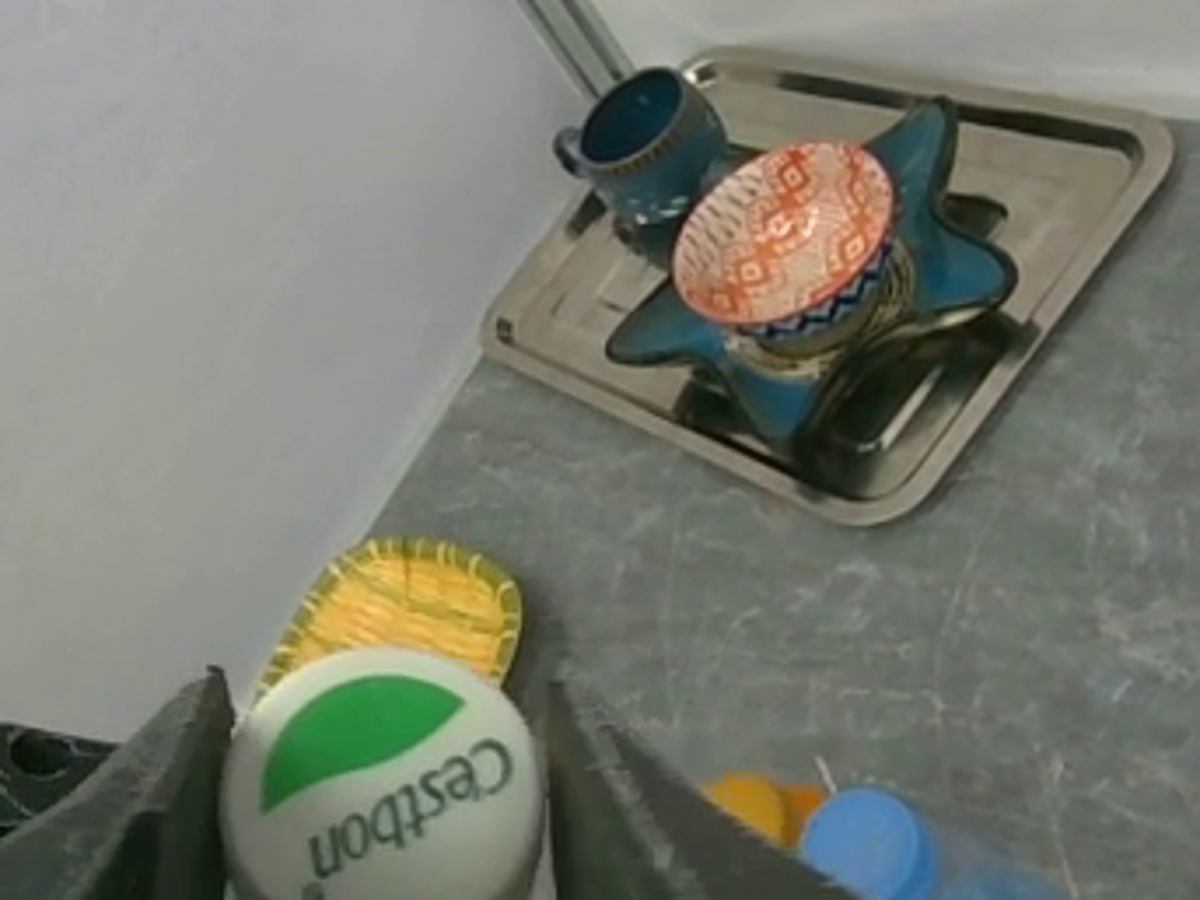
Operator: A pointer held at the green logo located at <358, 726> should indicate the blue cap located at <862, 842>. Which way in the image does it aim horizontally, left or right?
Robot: right
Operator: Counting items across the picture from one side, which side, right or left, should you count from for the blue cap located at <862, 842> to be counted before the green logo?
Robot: right
